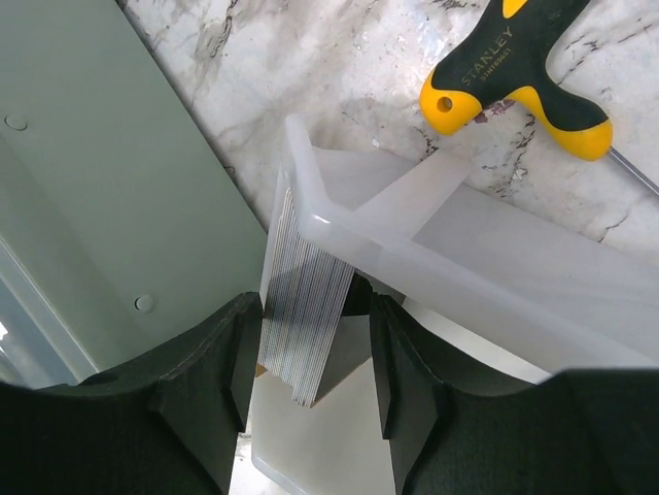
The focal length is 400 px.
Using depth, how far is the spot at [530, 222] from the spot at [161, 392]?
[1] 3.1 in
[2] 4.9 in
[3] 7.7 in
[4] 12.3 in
2
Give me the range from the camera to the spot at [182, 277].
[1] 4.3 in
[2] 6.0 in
2
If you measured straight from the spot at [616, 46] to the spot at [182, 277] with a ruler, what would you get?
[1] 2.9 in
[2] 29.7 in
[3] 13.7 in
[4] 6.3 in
4
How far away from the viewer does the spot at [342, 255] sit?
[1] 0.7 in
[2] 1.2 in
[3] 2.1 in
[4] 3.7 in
4
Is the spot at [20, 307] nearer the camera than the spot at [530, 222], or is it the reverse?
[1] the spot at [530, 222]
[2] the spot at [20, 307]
2
